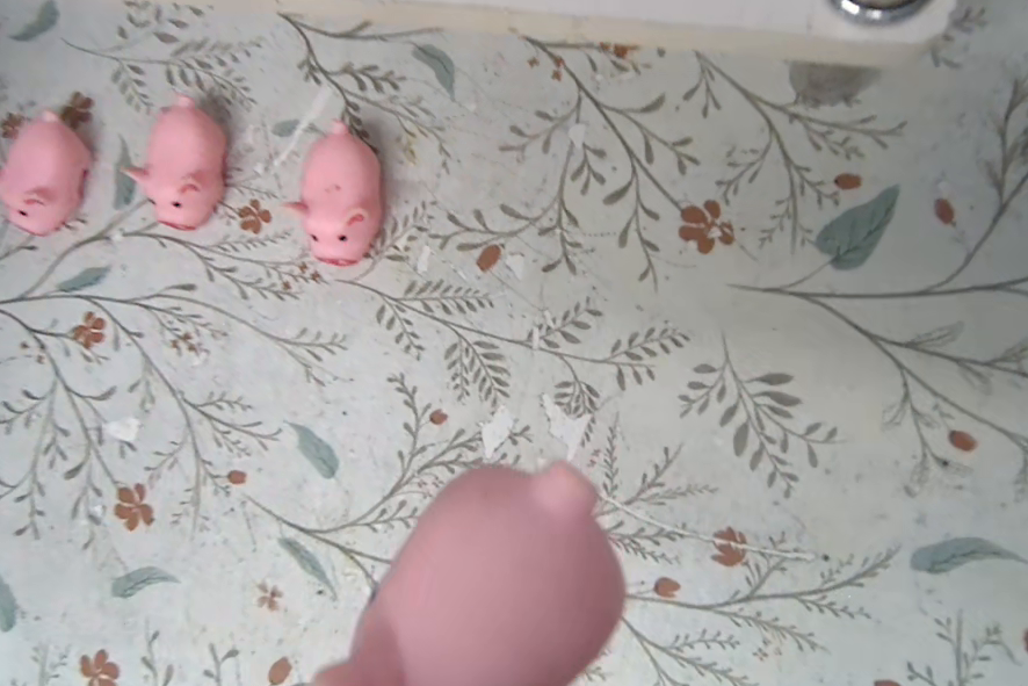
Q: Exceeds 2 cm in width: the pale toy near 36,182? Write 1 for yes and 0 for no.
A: 1
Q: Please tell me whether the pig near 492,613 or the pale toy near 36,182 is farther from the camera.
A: pale toy
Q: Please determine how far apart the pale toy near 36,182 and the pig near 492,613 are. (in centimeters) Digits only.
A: 31.2
